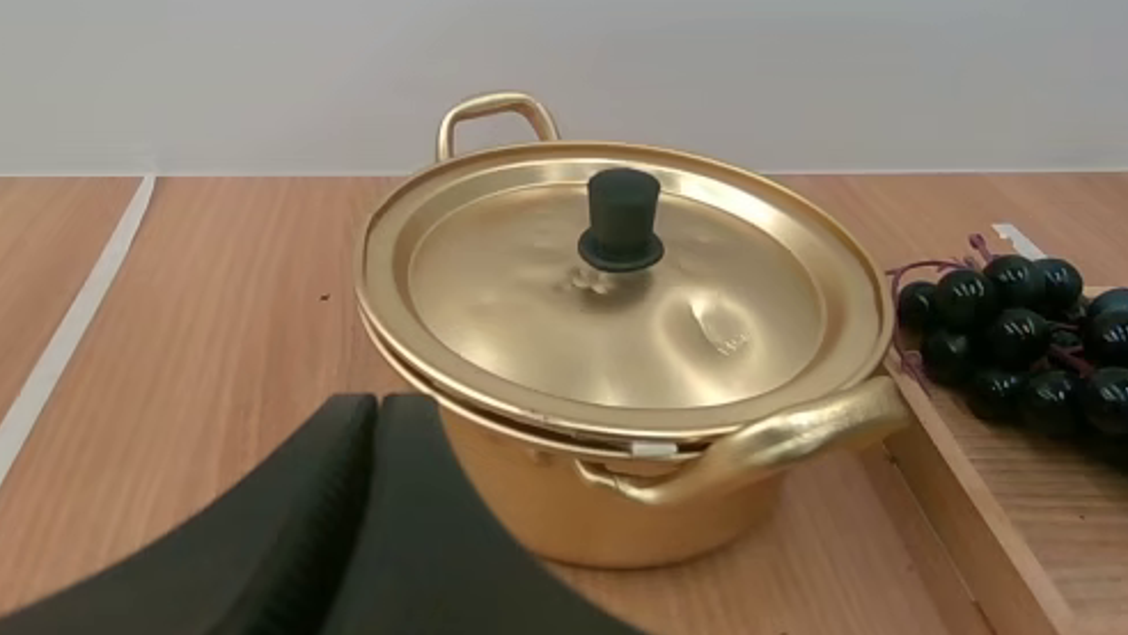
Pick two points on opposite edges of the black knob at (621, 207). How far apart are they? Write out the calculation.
Physical size: about 3.2 cm
Edge pixels: (621, 168), (621, 271)
Size in the image = 271 - 168 = 103 px
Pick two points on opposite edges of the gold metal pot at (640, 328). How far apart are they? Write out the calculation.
Physical size: about 18.8 cm
Edge pixels: (479, 96), (770, 511)
Size in the image = sqrt((770 - 479)^2 + (511 - 96)^2) = 507 px
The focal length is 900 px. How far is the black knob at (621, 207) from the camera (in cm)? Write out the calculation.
Depth = focal length * physical size / size in the image = 900 * 3.2 / 103 = 28.0 cm
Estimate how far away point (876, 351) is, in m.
0.247
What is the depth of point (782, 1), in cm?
45.5
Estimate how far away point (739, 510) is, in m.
0.260
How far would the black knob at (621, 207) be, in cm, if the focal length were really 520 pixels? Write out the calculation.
Depth = focal length * physical size / size in the image = 520 * 3.2 / 103 = 16.2 cm
